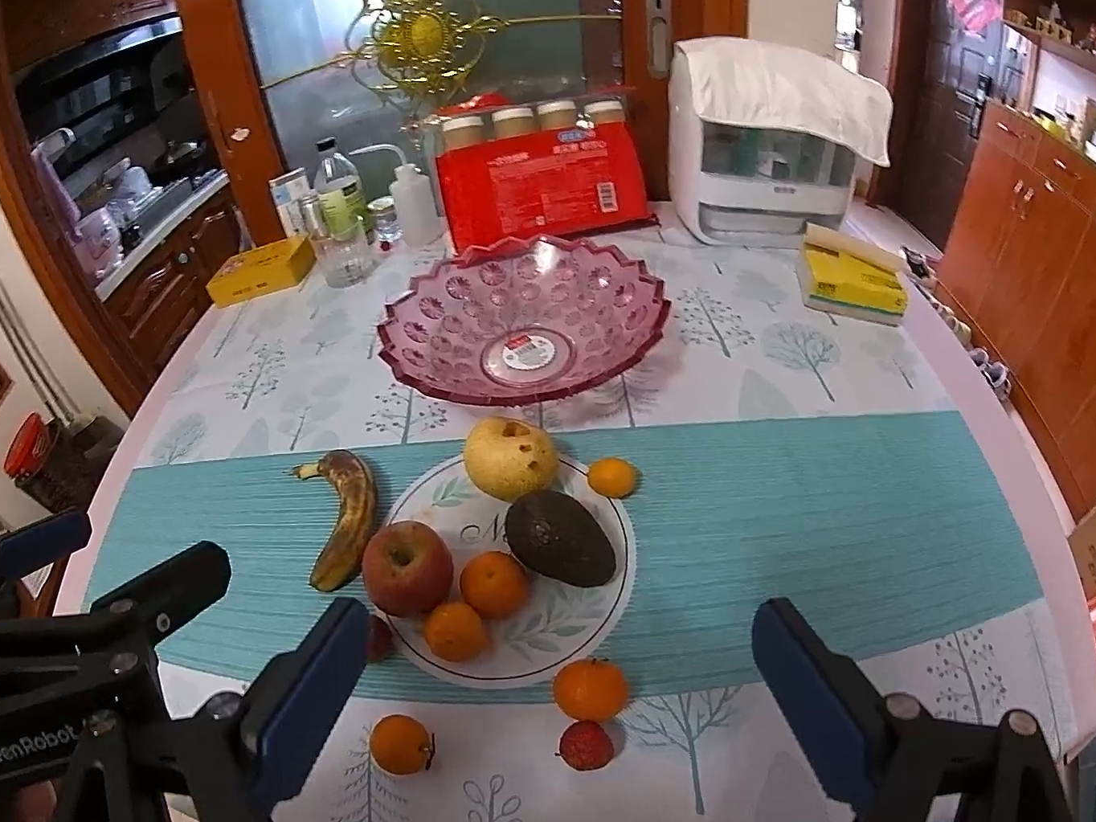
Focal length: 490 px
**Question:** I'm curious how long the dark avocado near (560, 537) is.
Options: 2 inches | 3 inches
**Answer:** 3 inches

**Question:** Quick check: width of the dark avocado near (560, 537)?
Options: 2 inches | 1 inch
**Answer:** 2 inches

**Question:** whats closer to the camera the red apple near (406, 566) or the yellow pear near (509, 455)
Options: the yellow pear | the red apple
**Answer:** the red apple

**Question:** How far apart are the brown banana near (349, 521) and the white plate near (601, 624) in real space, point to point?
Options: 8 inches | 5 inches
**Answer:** 8 inches

